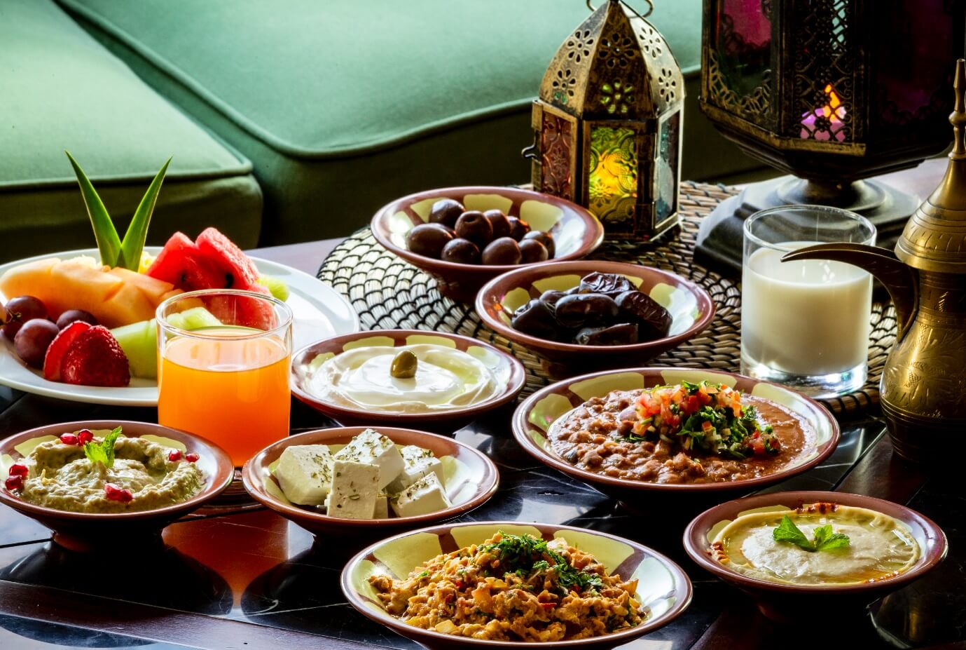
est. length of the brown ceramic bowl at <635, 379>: 0.172 meters
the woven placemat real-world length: 0.384 meters
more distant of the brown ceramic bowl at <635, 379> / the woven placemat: The woven placemat
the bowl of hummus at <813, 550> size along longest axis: 0.121 meters
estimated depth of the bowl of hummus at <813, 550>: 0.942 meters
